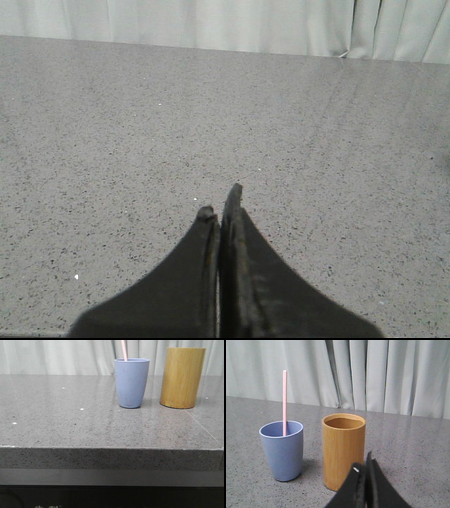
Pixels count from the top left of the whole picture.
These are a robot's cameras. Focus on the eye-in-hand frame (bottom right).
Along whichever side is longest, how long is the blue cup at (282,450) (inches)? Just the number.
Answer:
4.8
